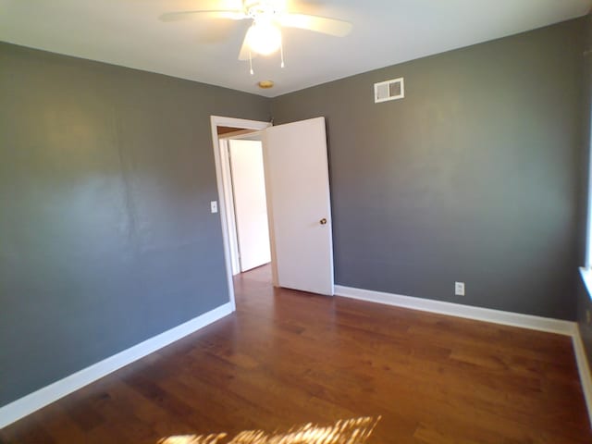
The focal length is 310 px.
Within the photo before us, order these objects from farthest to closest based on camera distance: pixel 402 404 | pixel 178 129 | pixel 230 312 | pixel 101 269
pixel 230 312 → pixel 178 129 → pixel 101 269 → pixel 402 404

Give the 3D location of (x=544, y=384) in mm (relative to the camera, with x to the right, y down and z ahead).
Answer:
(1555, 1016, 1957)

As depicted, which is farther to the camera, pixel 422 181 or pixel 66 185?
pixel 422 181

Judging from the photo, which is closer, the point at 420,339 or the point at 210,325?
the point at 420,339

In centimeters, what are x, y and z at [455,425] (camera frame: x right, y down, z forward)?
(87, 112, 171)

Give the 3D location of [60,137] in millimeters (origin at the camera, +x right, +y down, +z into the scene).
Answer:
(-1631, -586, 2166)

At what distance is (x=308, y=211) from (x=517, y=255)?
2.01 m

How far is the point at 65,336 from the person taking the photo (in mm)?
2207

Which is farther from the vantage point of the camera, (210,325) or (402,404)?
(210,325)

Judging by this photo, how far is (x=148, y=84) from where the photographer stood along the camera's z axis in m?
2.64

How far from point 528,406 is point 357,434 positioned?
3.32ft

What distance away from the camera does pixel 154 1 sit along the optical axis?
1.64 meters

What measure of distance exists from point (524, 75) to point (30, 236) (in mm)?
3701

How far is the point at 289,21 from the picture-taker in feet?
5.43

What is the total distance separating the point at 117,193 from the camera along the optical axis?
97.0 inches

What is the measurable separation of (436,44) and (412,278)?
2082 mm

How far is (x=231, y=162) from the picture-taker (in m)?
4.73

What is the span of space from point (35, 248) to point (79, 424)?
115 centimetres

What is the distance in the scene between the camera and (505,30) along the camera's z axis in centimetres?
230

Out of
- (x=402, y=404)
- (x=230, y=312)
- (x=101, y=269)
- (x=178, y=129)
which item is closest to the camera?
(x=402, y=404)

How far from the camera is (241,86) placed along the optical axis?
10.6 ft

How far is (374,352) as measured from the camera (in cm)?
245

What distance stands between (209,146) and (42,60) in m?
1.36
